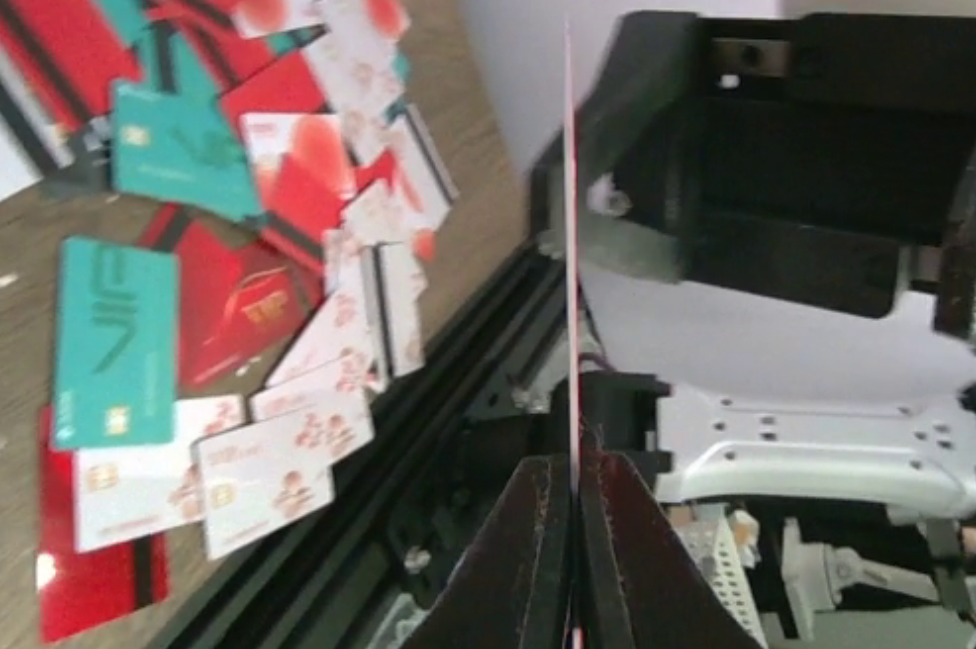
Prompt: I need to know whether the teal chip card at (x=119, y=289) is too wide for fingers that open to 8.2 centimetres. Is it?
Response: no

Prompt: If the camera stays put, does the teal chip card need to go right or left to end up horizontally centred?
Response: right

